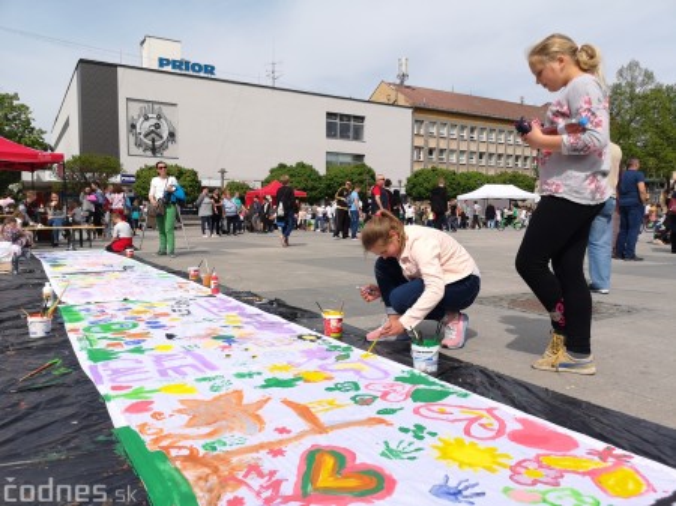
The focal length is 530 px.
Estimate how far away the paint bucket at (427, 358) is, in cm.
270.5
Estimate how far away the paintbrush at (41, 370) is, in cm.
267.7
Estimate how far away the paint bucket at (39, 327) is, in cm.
333.4
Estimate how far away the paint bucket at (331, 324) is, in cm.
341.0
